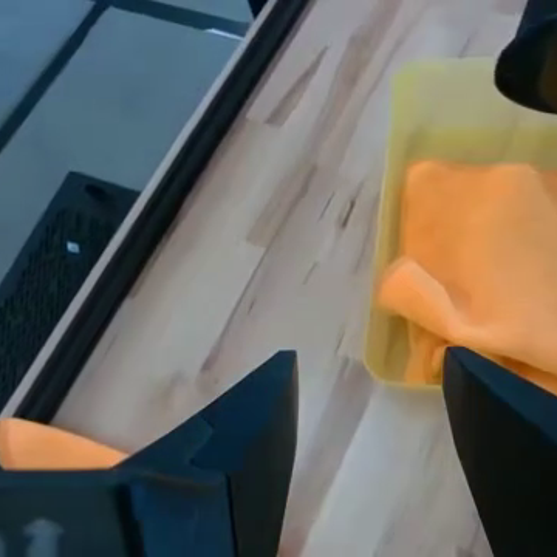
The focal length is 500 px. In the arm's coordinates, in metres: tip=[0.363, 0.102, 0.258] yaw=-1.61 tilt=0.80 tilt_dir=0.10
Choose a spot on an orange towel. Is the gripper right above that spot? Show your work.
Orange towel: at (500, 280)
Where the gripper would land: (394, 472)
Offset right in the picture ≈ 0.079 m
Offset up in the picture ≈ 0.114 m
Picture right, in the arm's axes = (cos(yaw), sin(yaw)) = (cos(-1.61), sin(-1.61)) = (-0.039, -0.999)
Picture up, in the arm's axes = (-sin(yaw), cos(yaw)) = (0.999, -0.039)
Move = offset right × picture right + offset up × picture up = 0.079 × (-0.039, -0.999) + 0.114 × (0.999, -0.039) = (0.111, -0.083) m
Goal = tip + move = (0.363, 0.102) + (0.111, -0.083) = (0.474, 0.019) m
Length of the move = √(0.111² + (-0.083)²) = 0.139 m
Lined up (within 0.02 m)? 0.139 ≥ 0.02, so no
